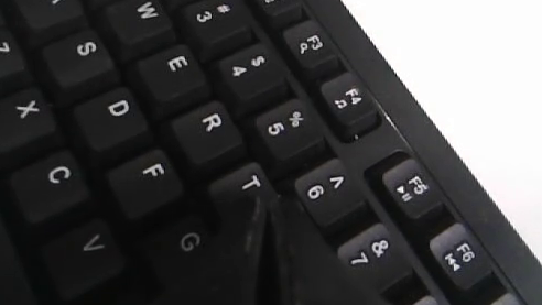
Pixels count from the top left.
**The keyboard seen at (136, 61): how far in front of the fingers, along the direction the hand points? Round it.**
4cm

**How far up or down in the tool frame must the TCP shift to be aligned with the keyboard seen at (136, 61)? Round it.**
4cm up

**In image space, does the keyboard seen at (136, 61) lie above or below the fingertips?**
Above

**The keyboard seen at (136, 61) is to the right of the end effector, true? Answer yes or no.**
No

